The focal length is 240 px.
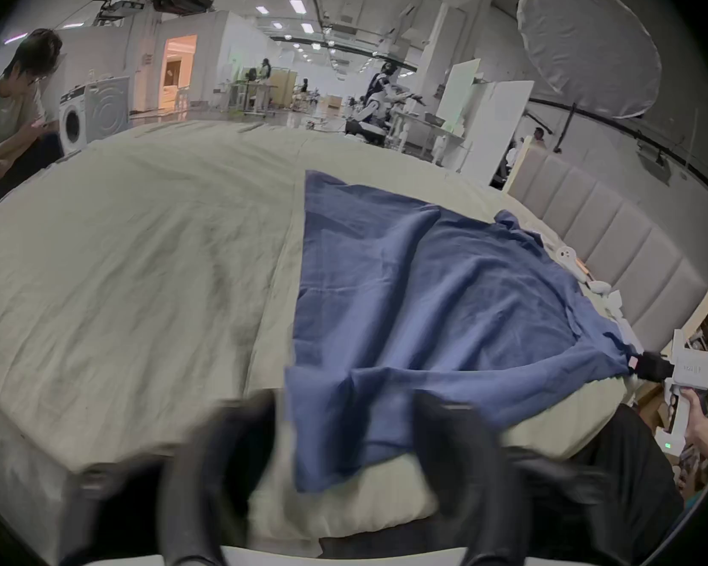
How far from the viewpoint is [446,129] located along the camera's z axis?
3.24 m

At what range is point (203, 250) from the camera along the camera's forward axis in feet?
0.66

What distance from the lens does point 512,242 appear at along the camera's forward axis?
0.45 metres

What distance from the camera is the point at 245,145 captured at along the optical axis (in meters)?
0.50

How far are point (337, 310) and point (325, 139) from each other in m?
0.76

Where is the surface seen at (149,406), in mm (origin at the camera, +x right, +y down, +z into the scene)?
(-118, 72, 95)

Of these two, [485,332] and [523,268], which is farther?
[523,268]

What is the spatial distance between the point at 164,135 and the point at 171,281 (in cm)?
71.1

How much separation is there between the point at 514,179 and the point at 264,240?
4.507ft

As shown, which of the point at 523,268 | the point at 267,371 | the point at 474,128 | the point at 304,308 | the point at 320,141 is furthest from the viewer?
the point at 474,128

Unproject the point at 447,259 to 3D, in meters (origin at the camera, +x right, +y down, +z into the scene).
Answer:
(0.125, -0.031, 0.308)

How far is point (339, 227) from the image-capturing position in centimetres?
29.0

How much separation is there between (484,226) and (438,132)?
4154 millimetres

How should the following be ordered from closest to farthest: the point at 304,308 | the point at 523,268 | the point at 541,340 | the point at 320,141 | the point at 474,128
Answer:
the point at 304,308
the point at 541,340
the point at 523,268
the point at 320,141
the point at 474,128

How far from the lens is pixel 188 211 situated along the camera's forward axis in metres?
0.24

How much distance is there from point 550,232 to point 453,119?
3432 mm

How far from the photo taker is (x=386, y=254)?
0.27 metres

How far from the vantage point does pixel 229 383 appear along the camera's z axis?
4.97 inches

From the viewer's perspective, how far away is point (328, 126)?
422.3cm

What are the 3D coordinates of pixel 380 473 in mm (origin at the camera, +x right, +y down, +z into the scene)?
(16, 111, 113)

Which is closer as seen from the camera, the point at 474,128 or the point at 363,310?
the point at 363,310

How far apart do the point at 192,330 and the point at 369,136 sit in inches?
165.45
